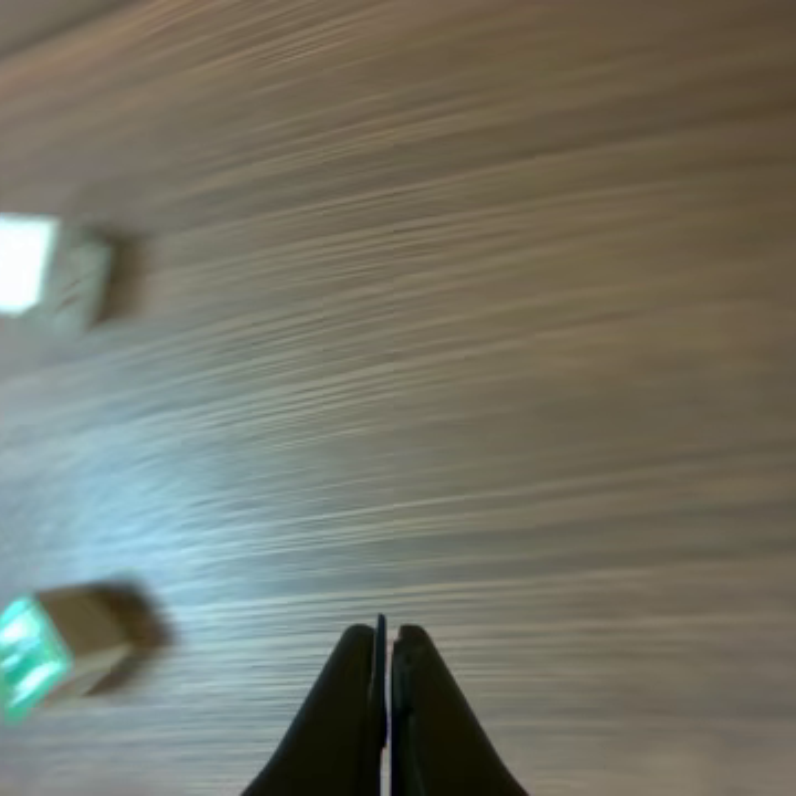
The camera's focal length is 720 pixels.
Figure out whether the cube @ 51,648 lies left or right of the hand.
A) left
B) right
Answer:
A
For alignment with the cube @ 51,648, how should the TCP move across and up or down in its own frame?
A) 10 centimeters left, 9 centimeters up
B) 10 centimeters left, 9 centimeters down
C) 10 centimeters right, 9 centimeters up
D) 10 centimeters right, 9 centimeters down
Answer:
B
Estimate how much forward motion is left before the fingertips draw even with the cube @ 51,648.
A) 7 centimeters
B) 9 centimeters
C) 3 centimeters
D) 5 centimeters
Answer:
B
